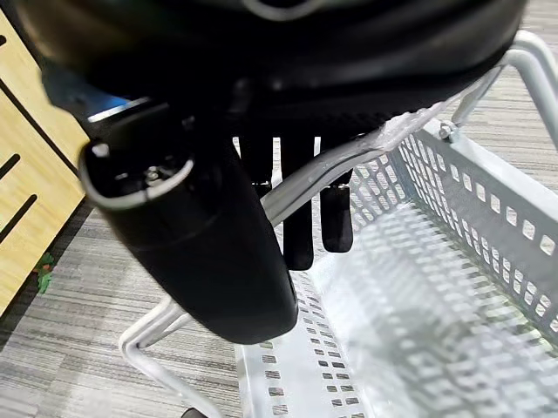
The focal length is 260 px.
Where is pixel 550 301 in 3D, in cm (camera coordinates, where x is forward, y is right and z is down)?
(21.9, 22.8, 7.1)

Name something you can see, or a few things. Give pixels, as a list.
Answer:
- basket [489,226]

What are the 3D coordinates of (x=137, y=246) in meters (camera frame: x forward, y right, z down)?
(0.057, -0.030, 0.006)

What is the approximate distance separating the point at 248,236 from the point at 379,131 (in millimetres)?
59

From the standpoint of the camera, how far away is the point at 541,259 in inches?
7.56

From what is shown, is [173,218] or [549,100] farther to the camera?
[549,100]

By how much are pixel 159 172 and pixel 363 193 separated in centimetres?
36.0

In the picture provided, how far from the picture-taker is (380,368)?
0.319 m

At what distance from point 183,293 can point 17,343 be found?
2.915 ft

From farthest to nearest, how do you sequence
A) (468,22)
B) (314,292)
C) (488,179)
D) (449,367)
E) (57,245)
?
(57,245) → (314,292) → (449,367) → (488,179) → (468,22)

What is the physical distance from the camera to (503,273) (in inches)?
10.61

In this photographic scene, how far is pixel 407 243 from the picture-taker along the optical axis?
0.375 m

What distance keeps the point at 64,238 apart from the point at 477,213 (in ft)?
3.265

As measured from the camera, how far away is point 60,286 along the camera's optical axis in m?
0.728

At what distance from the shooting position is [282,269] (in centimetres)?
8.1

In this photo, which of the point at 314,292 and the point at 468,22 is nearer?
the point at 468,22

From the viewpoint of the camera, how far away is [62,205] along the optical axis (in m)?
0.732

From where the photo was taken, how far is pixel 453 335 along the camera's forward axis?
0.988 ft
